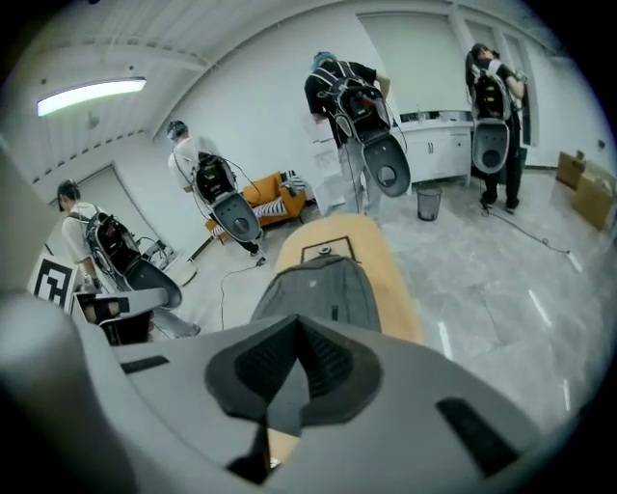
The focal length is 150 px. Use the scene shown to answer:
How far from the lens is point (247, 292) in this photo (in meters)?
1.18

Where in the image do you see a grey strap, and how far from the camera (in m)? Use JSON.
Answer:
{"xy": [326, 251], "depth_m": 0.548}

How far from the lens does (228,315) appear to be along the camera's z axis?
3.456ft

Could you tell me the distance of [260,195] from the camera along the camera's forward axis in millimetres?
1760

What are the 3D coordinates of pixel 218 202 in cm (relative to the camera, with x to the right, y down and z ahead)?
(-69.1, -33.8, 102.2)

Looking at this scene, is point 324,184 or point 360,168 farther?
point 324,184

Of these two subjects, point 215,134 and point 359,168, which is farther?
point 215,134

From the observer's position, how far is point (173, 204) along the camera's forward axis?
196.0cm

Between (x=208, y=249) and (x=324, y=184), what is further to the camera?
(x=208, y=249)

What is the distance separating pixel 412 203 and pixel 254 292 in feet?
5.58

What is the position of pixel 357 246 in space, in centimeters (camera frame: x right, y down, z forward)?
(18.8, 0.5, 51.8)

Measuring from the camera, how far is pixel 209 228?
6.592 ft

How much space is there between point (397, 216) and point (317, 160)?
103.7 centimetres

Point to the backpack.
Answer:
(323, 289)

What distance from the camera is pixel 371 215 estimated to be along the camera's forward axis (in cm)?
119.6

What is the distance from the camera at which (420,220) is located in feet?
3.36

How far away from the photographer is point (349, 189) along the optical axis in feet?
3.57

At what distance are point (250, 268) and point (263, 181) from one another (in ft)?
3.71

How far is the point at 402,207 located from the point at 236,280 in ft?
5.88
